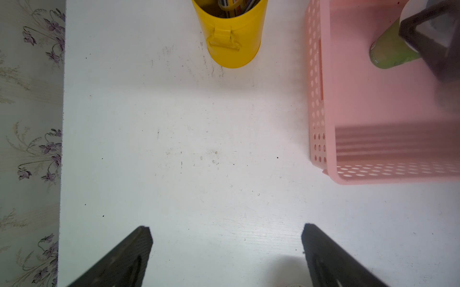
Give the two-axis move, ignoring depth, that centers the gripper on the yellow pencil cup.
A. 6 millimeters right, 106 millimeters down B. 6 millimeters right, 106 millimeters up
B

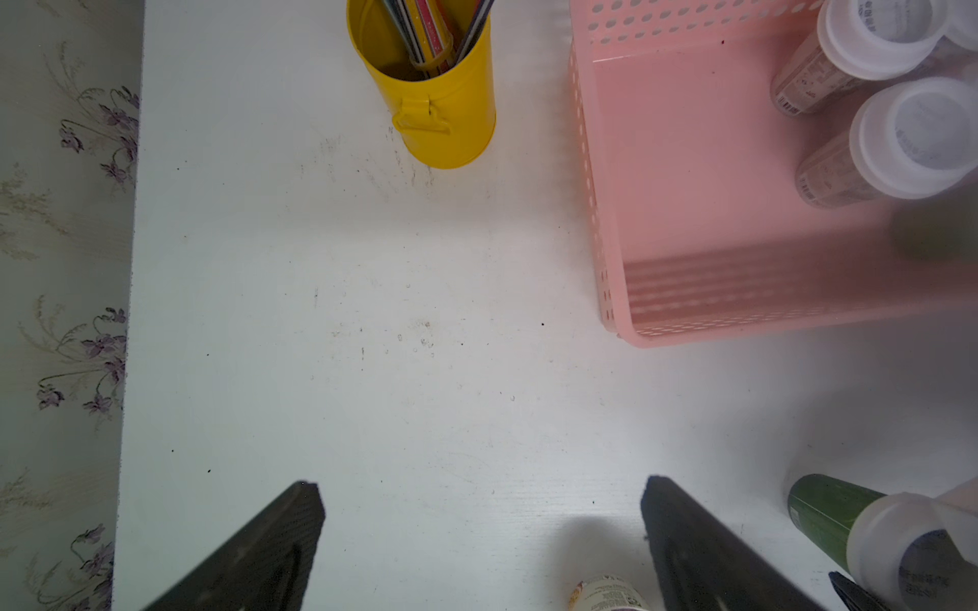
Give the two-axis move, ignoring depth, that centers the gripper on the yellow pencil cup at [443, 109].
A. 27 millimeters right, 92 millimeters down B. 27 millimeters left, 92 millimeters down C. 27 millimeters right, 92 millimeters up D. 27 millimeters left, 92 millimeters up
D

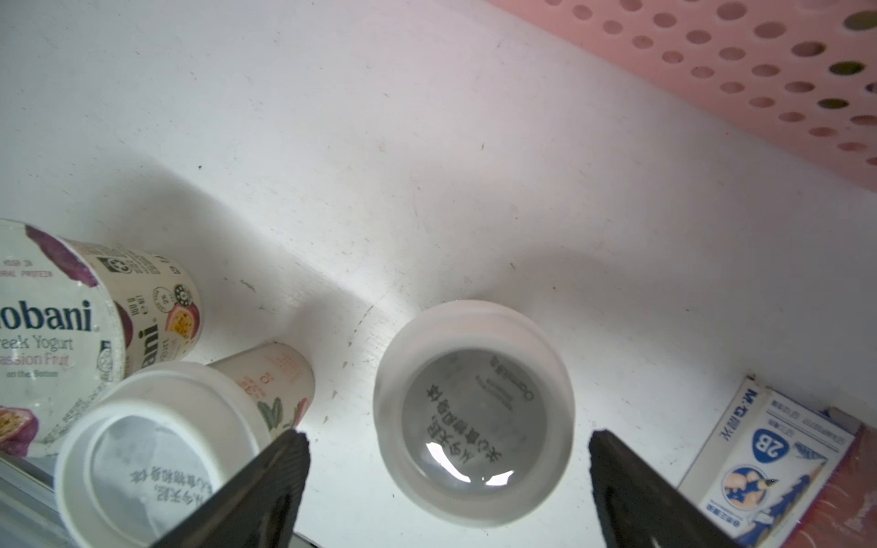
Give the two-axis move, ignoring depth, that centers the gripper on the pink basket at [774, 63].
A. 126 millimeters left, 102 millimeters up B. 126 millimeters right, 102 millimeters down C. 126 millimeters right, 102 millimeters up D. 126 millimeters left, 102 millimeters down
C

